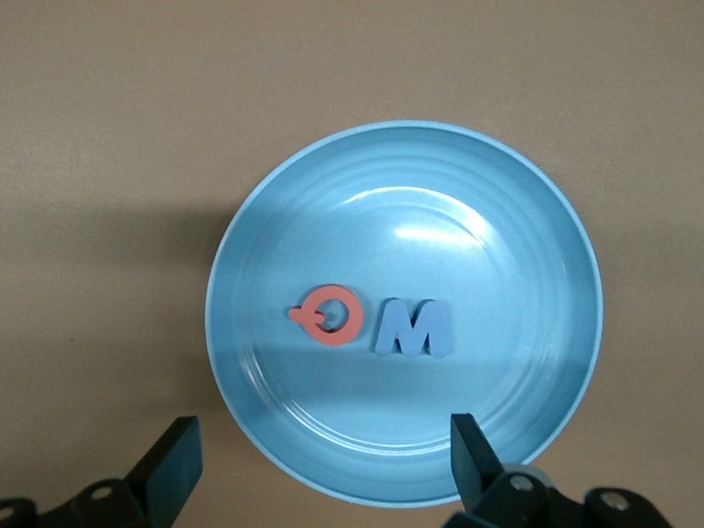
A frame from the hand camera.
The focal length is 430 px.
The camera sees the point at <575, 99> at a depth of 9 in.
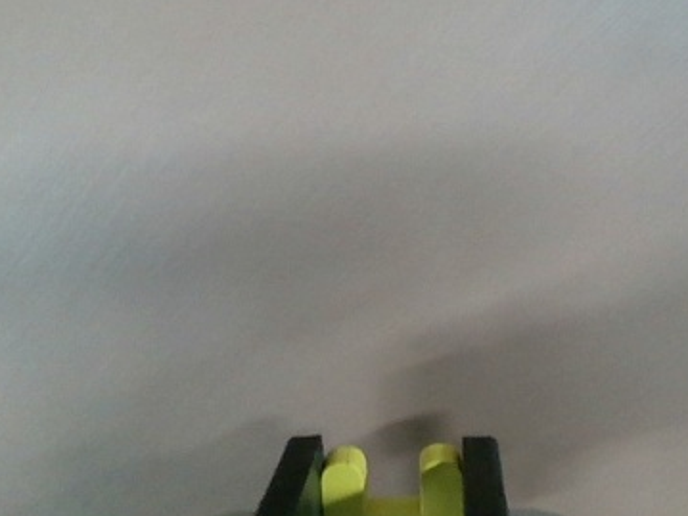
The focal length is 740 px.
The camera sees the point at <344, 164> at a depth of 7 in.
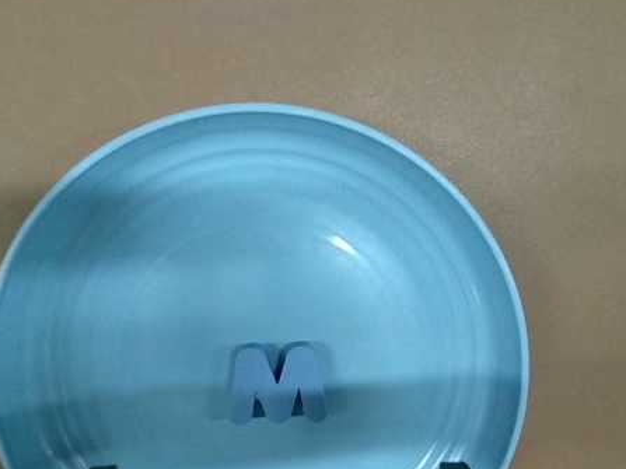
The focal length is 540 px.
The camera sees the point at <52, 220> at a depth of 7 in.
